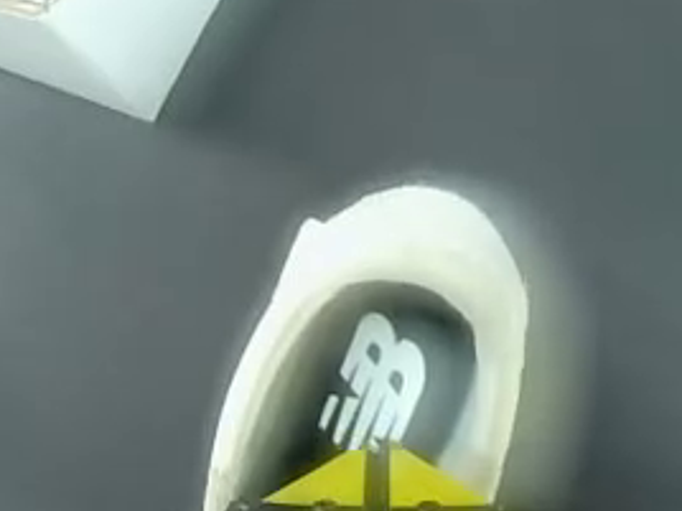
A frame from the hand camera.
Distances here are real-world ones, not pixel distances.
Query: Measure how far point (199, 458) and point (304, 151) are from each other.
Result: Looks like 13.9 centimeters.
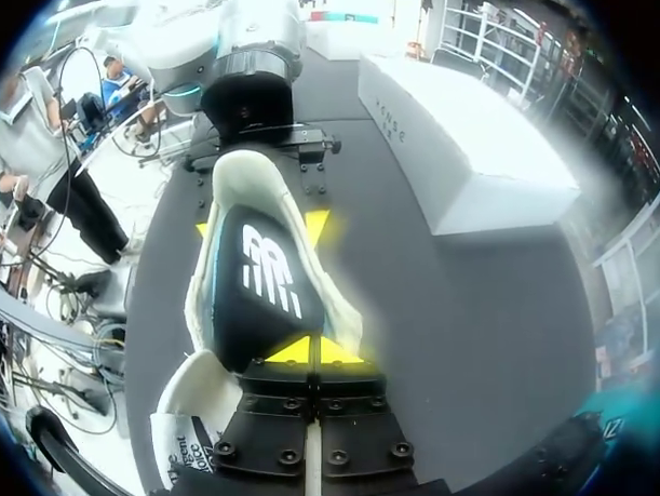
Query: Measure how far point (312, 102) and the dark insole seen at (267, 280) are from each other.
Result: Looks like 42.8 centimeters.
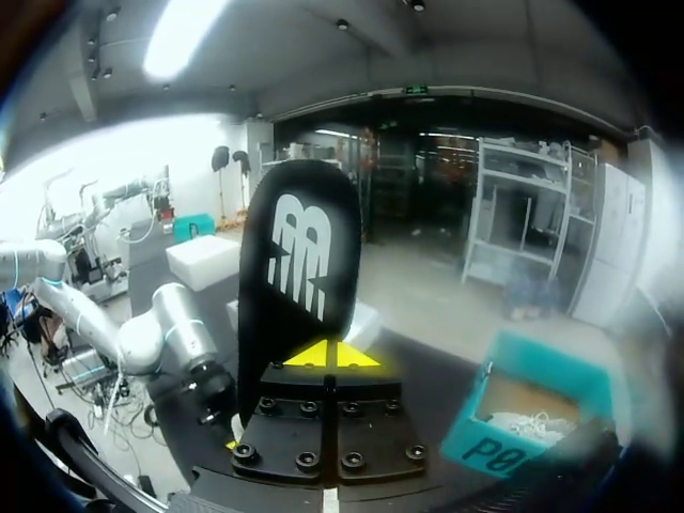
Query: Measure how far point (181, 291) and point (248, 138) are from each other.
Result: Looks like 488.5 centimeters.
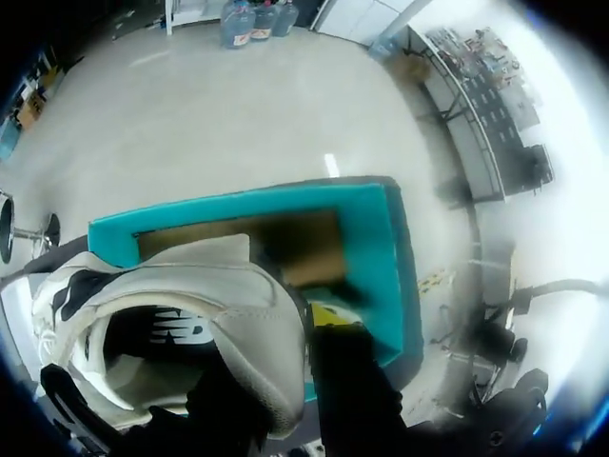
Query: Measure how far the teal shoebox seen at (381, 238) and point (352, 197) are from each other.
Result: Looks like 8.4 centimeters.
